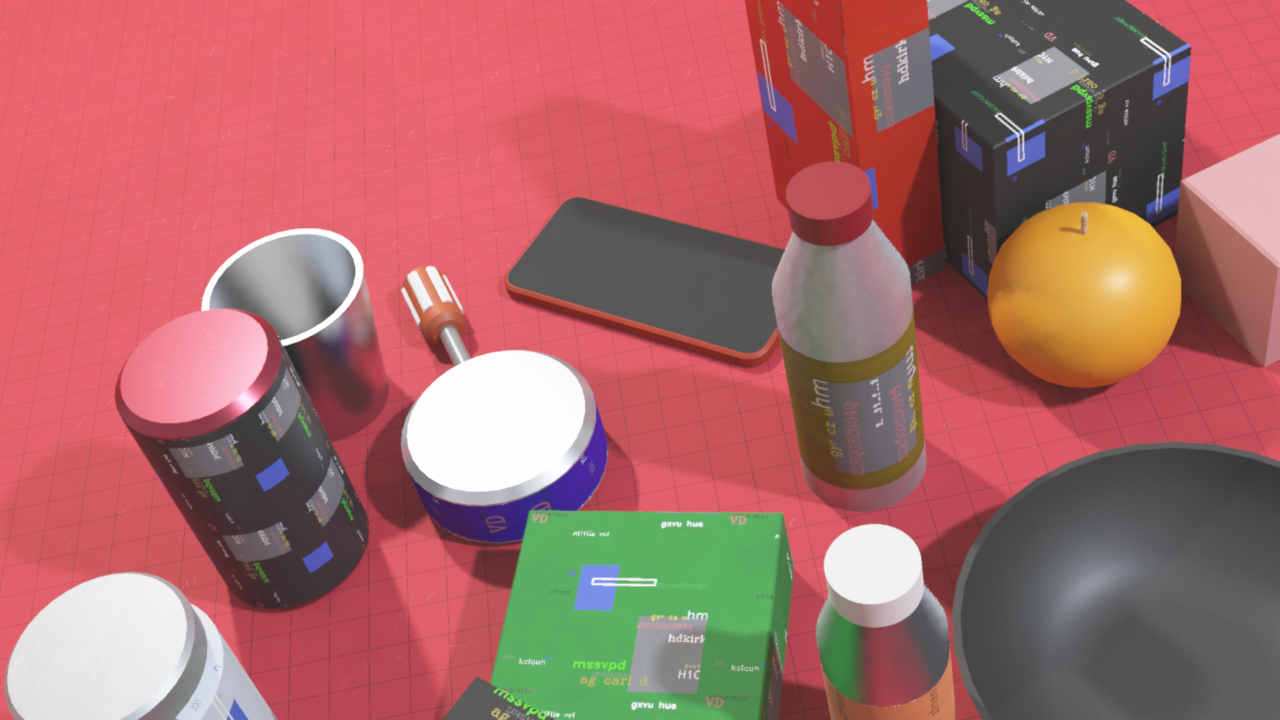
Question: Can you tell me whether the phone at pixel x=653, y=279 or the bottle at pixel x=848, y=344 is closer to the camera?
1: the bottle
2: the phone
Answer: 1: the bottle

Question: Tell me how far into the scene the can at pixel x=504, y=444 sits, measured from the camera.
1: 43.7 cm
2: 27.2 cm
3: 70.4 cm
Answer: 3: 70.4 cm

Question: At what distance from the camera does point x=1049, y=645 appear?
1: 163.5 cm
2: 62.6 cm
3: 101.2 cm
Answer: 2: 62.6 cm

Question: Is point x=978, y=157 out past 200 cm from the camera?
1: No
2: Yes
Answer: 1: No

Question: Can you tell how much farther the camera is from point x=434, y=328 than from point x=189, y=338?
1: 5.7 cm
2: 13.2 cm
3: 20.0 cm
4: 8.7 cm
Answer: 2: 13.2 cm

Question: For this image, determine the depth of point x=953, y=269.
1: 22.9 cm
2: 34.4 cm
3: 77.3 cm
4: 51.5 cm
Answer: 3: 77.3 cm

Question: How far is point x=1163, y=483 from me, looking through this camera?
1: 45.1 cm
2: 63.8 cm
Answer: 2: 63.8 cm

